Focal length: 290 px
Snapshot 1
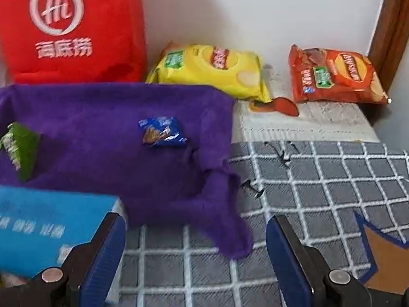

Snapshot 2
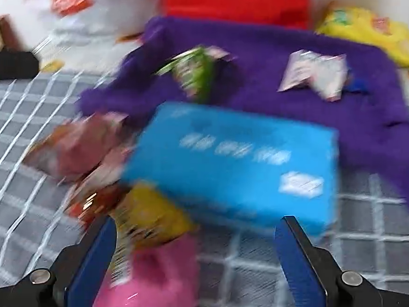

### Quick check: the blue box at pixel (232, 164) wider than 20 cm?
No.

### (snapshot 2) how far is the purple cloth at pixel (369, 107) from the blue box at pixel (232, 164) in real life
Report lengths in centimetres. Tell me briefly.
I'd say 21.2 cm.

